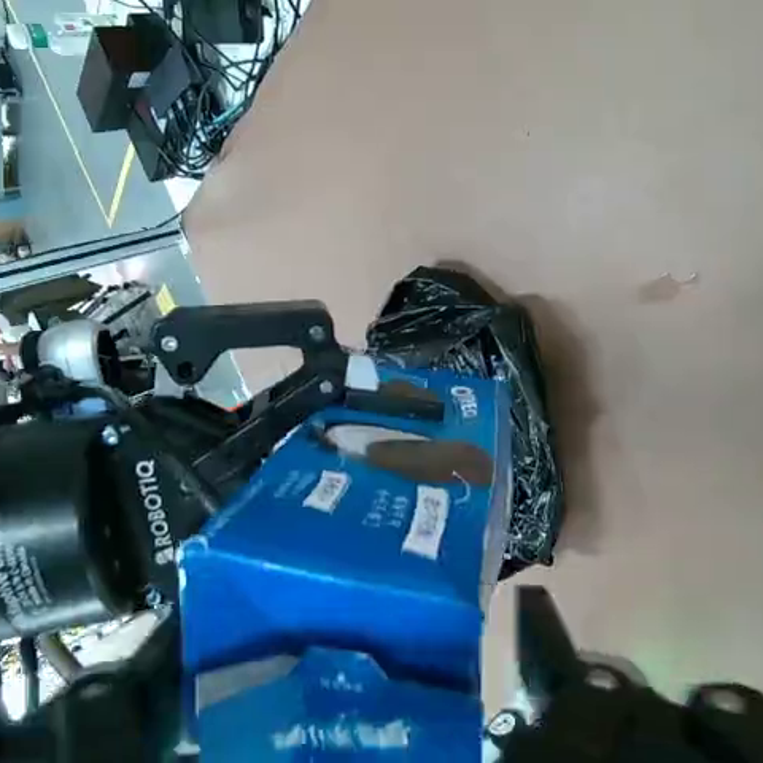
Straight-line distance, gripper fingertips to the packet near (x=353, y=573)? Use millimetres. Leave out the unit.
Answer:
66
